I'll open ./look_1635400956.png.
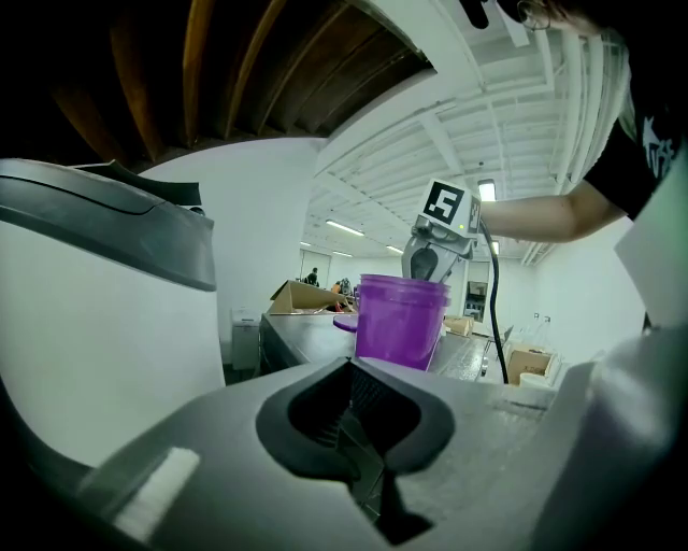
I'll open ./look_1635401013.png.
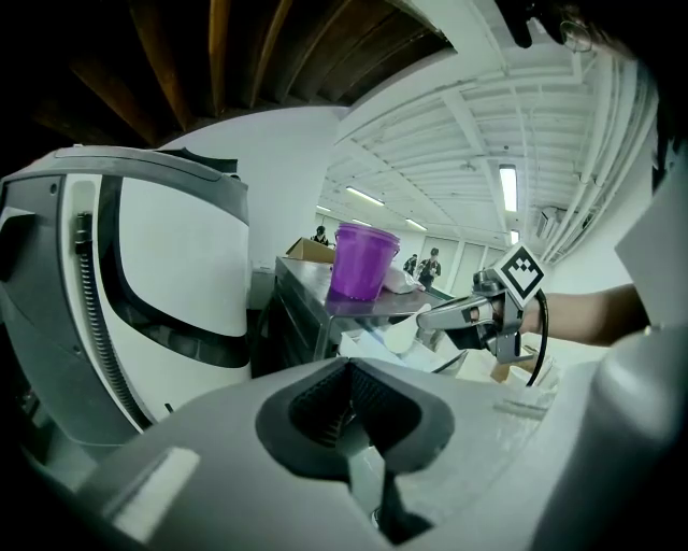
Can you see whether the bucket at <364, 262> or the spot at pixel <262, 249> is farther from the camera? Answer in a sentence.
The spot at pixel <262, 249> is deeper.
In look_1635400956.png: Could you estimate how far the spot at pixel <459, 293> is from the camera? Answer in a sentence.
It's 189.1 in away.
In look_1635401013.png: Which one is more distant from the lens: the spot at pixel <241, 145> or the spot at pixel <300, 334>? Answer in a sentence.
The spot at pixel <241, 145> lies farther out.
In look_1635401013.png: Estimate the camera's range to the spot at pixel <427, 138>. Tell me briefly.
Somewhere near 62.8 in.
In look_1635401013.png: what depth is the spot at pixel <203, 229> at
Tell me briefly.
Roughly 8.9 in from the viewpoint.
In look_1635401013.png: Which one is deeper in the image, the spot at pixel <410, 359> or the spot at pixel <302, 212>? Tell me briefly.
Looks like the spot at pixel <302, 212>.
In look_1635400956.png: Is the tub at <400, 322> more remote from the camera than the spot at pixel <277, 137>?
No
